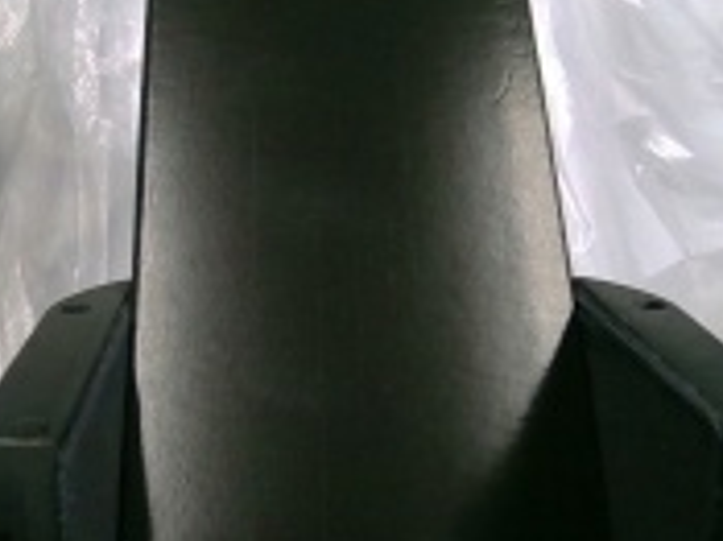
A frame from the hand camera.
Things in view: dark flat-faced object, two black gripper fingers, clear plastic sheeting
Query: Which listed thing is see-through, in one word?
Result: Sheeting
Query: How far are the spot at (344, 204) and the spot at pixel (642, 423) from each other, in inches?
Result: 1.4
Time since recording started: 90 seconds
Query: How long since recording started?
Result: 90 seconds
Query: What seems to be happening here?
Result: A gripper seems to be holding or lining up with a large dark object over clear plastic.
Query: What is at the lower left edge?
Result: A black gripper finger
